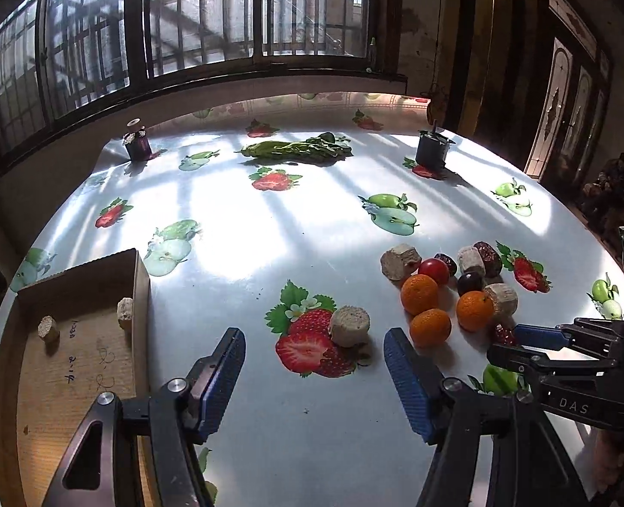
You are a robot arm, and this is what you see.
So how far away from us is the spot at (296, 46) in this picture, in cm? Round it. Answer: 103 cm
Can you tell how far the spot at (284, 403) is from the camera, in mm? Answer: 153 mm
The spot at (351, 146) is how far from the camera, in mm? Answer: 485 mm
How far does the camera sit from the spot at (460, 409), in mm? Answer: 58 mm
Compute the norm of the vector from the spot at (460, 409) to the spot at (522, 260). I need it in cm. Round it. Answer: 30 cm
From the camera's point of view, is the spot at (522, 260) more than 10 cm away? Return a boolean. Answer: true
